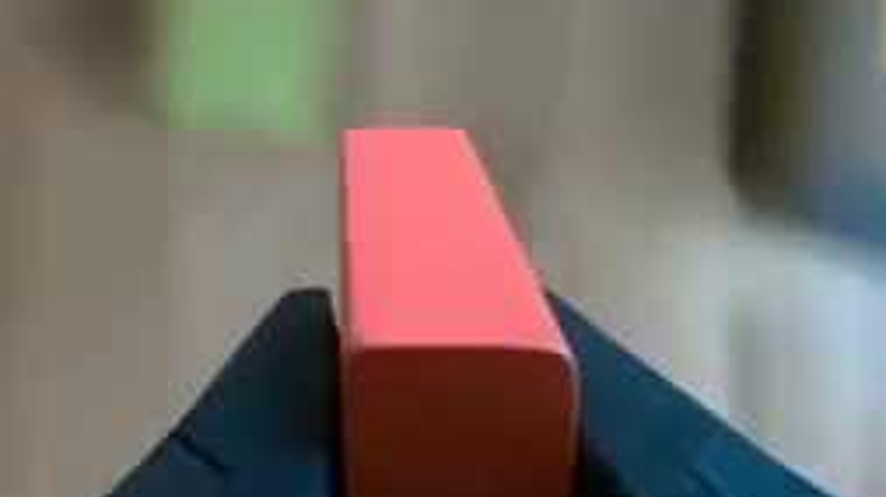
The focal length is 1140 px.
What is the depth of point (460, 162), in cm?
12.1
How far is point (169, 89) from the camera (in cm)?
21.2
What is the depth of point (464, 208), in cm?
10.4
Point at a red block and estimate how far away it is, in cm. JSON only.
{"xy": [457, 351], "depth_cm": 7.2}
